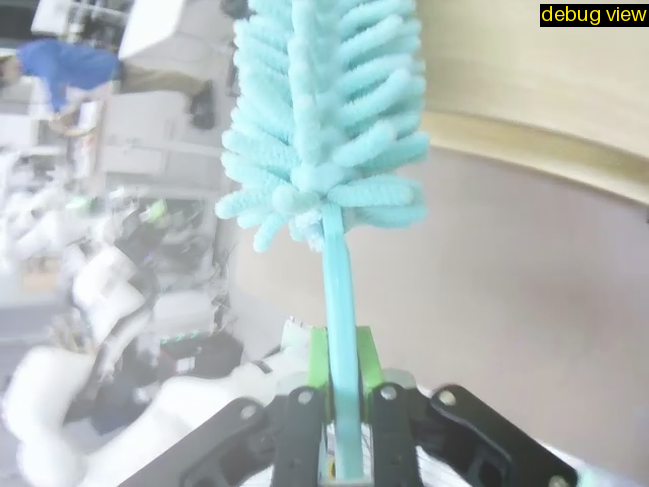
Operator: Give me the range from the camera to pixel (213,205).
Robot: Approx. 2.22 m
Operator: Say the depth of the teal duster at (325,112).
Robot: Approx. 0.13 m
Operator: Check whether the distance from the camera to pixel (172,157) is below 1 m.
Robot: No
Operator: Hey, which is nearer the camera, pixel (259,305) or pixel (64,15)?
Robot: Pixel (259,305)
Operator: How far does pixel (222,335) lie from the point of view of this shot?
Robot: Approx. 2.31 m
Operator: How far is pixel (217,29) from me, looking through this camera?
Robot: Approx. 2.08 m
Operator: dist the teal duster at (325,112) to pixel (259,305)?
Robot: Approx. 2.12 m
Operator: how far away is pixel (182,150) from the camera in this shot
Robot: Approx. 2.02 m
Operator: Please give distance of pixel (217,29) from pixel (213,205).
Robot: Approx. 1.22 m
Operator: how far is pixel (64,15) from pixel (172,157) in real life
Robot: Approx. 2.57 m
